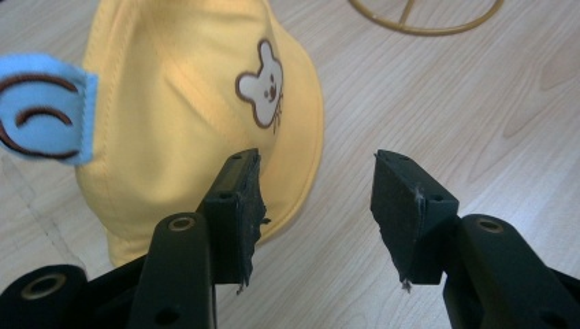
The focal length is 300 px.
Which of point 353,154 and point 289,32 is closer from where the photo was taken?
point 353,154

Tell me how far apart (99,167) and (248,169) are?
0.269 feet

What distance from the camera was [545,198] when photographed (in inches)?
8.21

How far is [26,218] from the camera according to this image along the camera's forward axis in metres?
0.229

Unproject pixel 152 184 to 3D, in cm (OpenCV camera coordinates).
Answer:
(-6.7, 0.9, 14.4)

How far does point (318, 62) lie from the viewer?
266 mm

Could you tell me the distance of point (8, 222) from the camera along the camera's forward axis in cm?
22.8

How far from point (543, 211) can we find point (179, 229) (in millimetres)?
244

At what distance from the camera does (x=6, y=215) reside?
9.07 inches

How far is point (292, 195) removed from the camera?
0.687ft

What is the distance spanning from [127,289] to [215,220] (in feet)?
0.079

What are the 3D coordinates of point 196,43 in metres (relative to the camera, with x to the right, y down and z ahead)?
(-0.048, -0.062, 0.150)

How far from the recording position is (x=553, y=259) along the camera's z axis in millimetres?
194

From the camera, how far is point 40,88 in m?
0.112

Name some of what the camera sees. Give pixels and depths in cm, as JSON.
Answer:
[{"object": "hat", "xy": [190, 103], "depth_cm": 14.6}]

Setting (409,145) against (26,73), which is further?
(409,145)

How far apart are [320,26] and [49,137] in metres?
0.239

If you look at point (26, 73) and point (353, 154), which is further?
point (353, 154)
